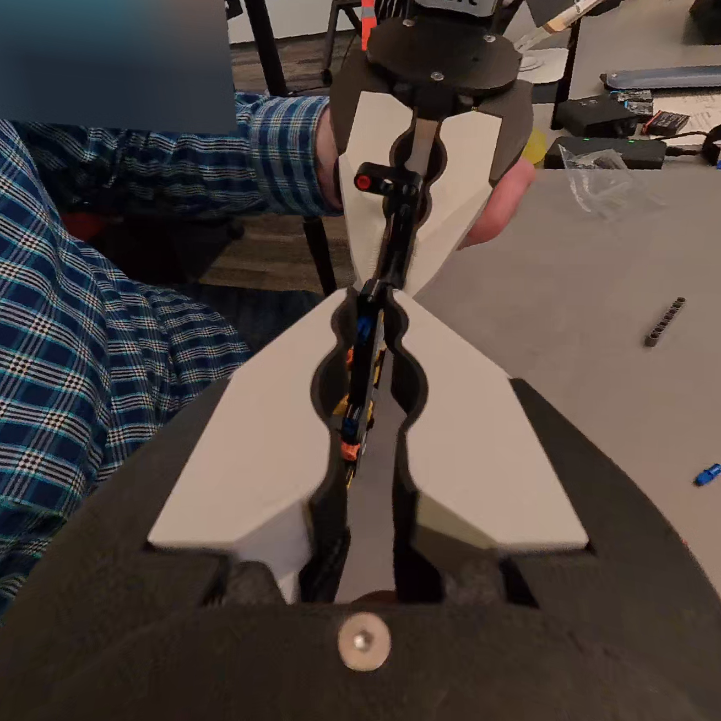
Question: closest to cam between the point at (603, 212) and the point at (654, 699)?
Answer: Looking at the point at (603, 212) and the point at (654, 699), what sits nearer the lens is the point at (654, 699).

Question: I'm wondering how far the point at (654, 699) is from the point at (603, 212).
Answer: The point at (603, 212) and the point at (654, 699) are 48.9 cm apart.

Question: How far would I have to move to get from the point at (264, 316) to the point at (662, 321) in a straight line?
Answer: The segment joining the point at (264, 316) and the point at (662, 321) has a length of 32.4 cm.

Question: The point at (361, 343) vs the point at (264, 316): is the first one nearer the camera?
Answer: yes

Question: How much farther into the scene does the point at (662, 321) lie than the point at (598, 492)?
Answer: The additional distance from the camera to the point at (662, 321), beyond the point at (598, 492), is 25.1 cm.

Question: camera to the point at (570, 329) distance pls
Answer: In camera coordinates, the point at (570, 329) has a depth of 34.4 cm.

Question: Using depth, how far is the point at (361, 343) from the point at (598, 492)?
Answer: The estimated distance from the point at (598, 492) to the point at (361, 343) is 8.2 cm.

